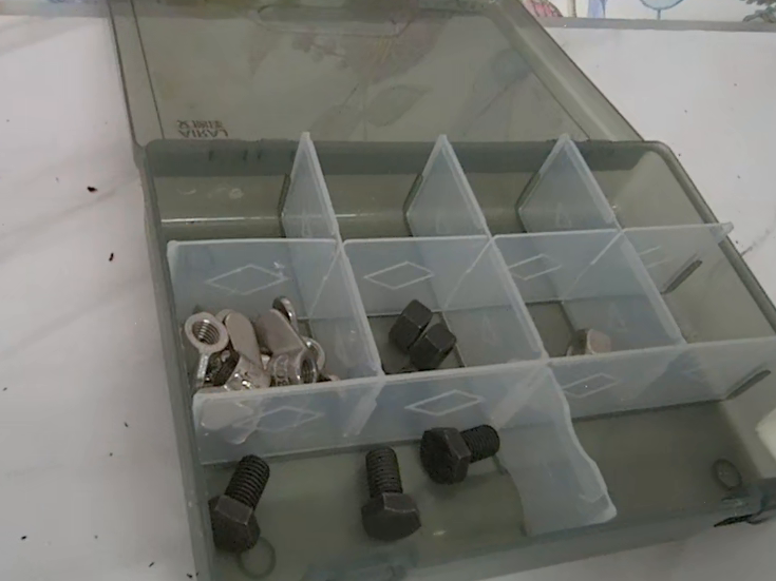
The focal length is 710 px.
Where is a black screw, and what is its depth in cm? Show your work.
Pixel: (235, 528)
Endpoints: (229, 550), (244, 458)
Size in the image = √((244 - 229)² + (550 - 458)²) = 93 px
True size ≈ 3.4 cm
Depth = focal length × true size / size in the image = 710 × 3.4 / 93 = 26.0 cm
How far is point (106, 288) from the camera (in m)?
0.333
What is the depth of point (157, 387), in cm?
31.2
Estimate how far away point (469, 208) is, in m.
0.332
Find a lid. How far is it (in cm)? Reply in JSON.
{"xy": [257, 54], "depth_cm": 44.5}
